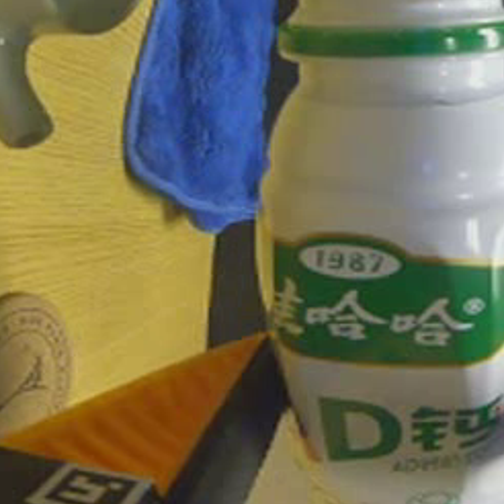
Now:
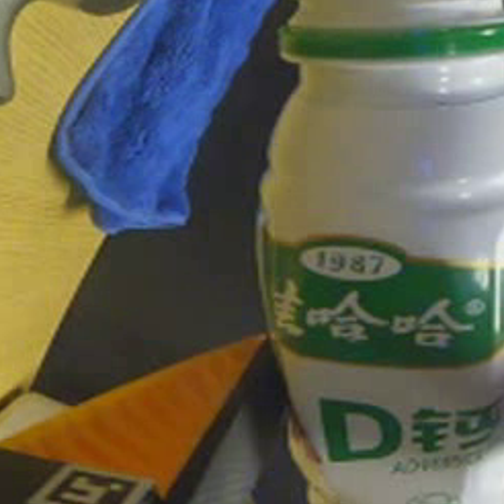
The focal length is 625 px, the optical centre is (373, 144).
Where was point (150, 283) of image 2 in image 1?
hidden
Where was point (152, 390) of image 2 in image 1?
on the gripper
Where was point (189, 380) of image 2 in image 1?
on the gripper
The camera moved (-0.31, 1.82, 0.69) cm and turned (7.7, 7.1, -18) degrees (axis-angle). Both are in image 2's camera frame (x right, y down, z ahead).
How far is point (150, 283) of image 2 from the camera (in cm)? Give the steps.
Match in image 1: hidden, so can't triangulate
Depth by eye ≈ 46.6 cm
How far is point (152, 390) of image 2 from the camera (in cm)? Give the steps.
Match in image 1: it moves with the camera, so can't triangulate
Depth by eye ≈ 11.3 cm
